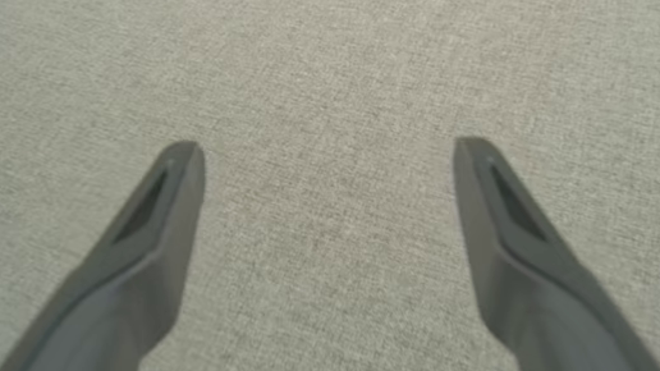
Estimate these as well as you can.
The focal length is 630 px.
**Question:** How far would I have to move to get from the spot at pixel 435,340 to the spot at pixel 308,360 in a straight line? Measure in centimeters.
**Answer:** 3.9

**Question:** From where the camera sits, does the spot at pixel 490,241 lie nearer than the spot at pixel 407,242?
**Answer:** yes

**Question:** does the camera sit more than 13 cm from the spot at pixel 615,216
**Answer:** yes

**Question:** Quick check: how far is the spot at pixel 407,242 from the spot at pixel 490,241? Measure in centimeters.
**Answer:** 13.3

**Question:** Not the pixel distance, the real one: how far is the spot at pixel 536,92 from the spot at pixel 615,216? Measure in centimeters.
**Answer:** 6.2

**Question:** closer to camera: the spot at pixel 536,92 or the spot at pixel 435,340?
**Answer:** spot at pixel 435,340

